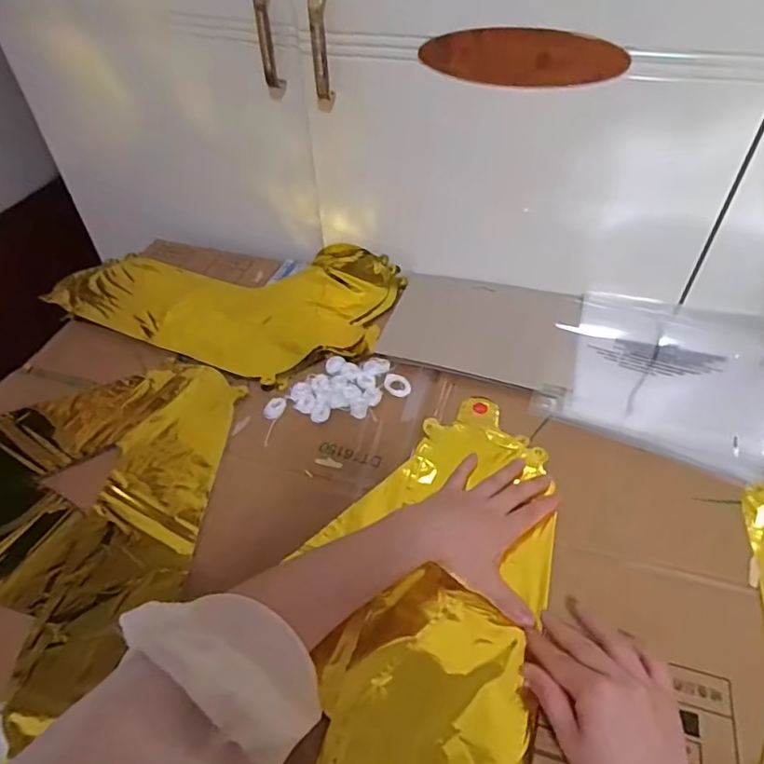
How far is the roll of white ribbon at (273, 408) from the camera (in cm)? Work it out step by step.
Edges: (264, 408), (285, 408)
Real span ≈ 2.3 cm
Apparent span = 285 - 264 = 21 px
Focal length ≈ 560 px
Distance = focal length × real span / apparent span = 560 × 2.3 / 21 = 61.3 cm
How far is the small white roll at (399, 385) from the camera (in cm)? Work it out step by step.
Edges: (383, 385), (411, 385)
Real span ≈ 3.0 cm
Apparent span = 411 - 383 = 28 px
Distance = focal length × real span / apparent span = 560 × 3.0 / 28 = 60.0 cm
